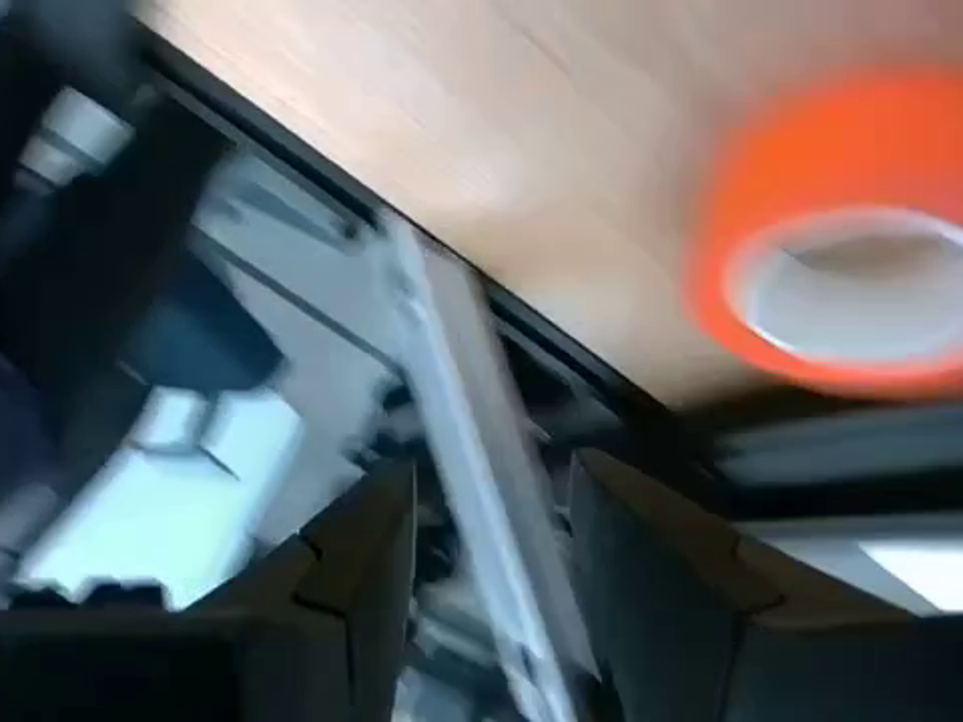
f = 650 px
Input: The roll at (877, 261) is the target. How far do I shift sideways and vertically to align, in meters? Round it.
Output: right by 0.08 metres, up by 0.03 metres
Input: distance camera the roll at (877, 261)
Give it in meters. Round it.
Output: 0.14 metres
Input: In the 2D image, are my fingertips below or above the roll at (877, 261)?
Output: below
